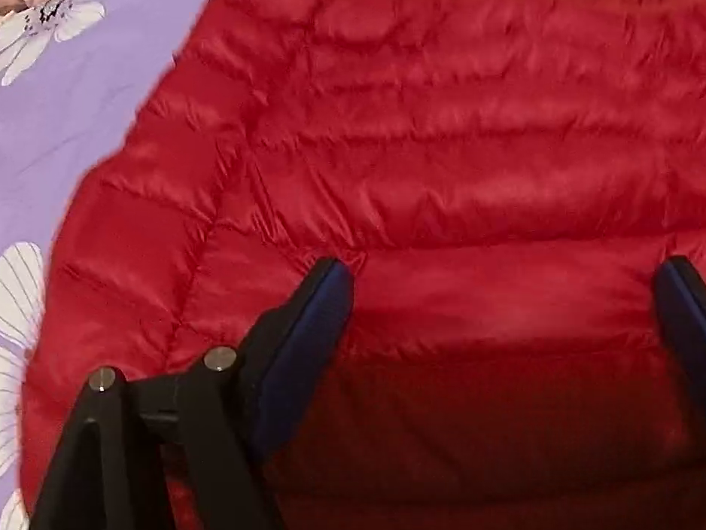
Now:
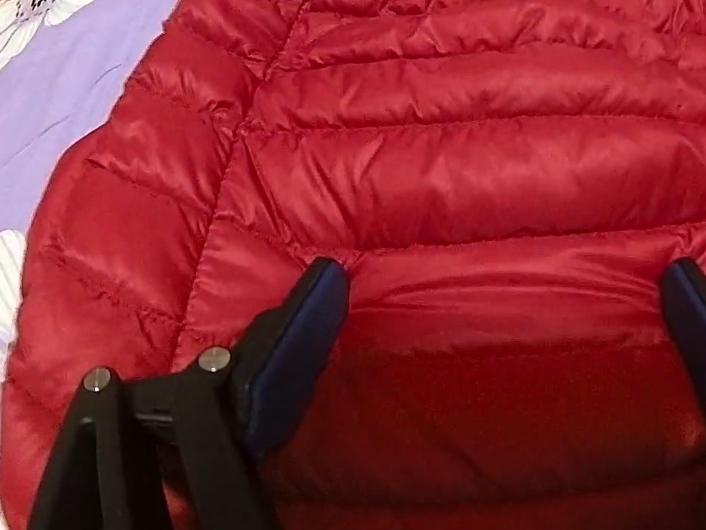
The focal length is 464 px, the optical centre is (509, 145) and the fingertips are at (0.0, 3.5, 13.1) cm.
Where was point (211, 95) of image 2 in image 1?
[216, 119]
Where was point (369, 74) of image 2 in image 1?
[369, 99]
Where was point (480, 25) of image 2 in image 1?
[472, 59]
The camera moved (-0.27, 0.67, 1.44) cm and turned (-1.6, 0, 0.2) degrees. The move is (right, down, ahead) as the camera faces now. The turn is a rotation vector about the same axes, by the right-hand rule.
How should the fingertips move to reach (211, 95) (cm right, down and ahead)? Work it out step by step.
Match in image 1: (216, 119)
Lens distortion: too large to triangulate
Depth: about 12.7 cm
Right of the camera: about -9.7 cm
Down from the camera: about -1.6 cm
Offset = (right, down, depth) - fingertips = (-9.7, -1.6, 12.7) - (0.0, 3.5, 13.1) = (-9.7, -5.1, -0.4) cm
Between the fingers? no
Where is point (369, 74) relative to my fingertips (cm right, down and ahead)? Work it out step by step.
Match in image 1: (369, 99)
Lens distortion: too large to triangulate
Depth: about 13.7 cm
Right of the camera: about -4.3 cm
Down from the camera: about -2.2 cm
Offset = (right, down, depth) - fingertips = (-4.3, -2.2, 13.7) - (0.0, 3.5, 13.1) = (-4.3, -5.7, 0.6) cm
Between the fingers? no
